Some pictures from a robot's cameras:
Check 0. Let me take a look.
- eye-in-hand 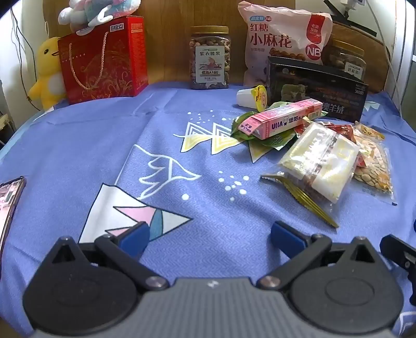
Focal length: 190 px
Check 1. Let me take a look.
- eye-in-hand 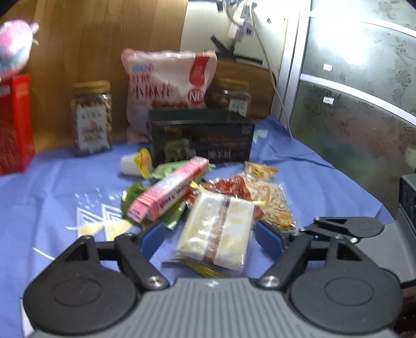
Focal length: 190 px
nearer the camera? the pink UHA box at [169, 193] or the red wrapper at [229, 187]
the pink UHA box
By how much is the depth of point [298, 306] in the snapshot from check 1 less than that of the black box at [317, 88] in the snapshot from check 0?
24.0cm
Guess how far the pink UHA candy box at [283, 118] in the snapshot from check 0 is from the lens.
approximately 20.6cm
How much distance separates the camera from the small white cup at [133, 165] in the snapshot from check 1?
approximately 28.6cm
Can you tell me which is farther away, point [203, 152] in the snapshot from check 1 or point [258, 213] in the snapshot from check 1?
point [203, 152] in the snapshot from check 1
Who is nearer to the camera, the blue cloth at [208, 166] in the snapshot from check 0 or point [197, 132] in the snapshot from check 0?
the blue cloth at [208, 166] in the snapshot from check 0
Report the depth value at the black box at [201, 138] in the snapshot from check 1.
approximately 34.5cm
